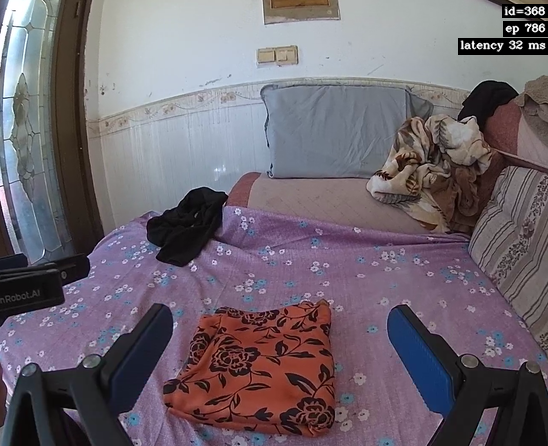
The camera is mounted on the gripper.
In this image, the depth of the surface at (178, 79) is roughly 1053 millimeters.
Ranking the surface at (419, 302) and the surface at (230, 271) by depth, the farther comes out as the surface at (230, 271).
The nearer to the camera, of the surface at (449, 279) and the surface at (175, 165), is the surface at (449, 279).
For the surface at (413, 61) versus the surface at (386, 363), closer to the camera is the surface at (386, 363).
